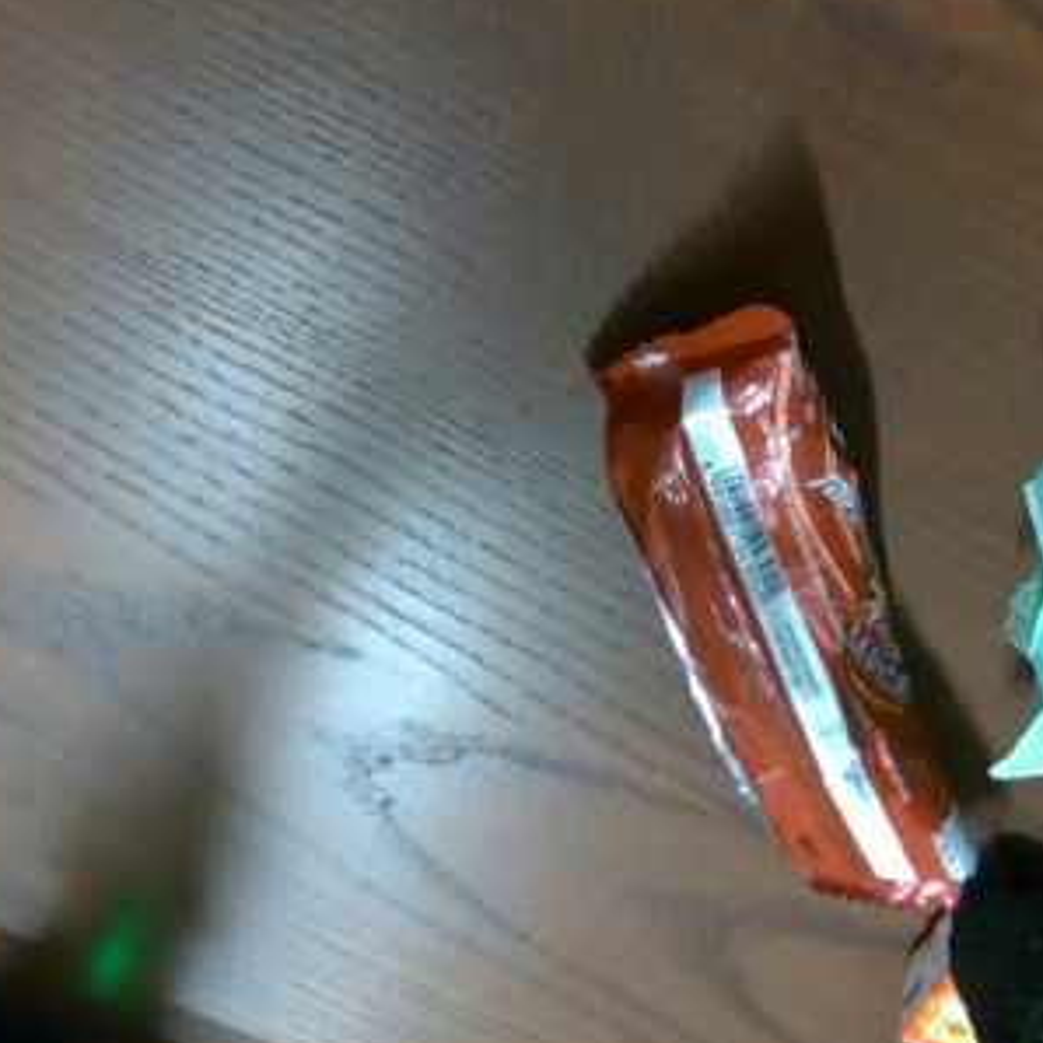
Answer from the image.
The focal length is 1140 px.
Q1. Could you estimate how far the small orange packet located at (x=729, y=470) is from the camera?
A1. The small orange packet located at (x=729, y=470) lies at roughly 9.2 inches from the camera.

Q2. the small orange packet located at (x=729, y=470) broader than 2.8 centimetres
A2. yep

